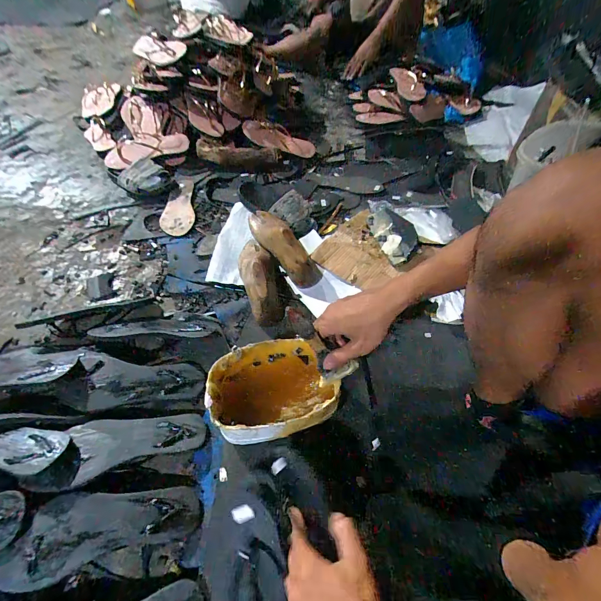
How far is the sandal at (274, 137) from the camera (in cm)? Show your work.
Edges: (242, 128), (316, 149)
Physical span ≈ 24.6 cm
Span in pixels = √((316 - 242)² + (149 - 128)²) = 77 px
Focal length ≈ 310 px
Distance from the camera = focal length × physical span / span in pixels = 310 × 24.6 / 77 = 99.0 cm
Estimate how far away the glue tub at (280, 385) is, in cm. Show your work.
Edges: (204, 392), (339, 392)
Physical span ≈ 21.1 cm
Span in pixels = 339 - 204 = 135 px
Distance from the camera = focal length × physical span / span in pixels = 310 × 21.1 / 135 = 48.5 cm
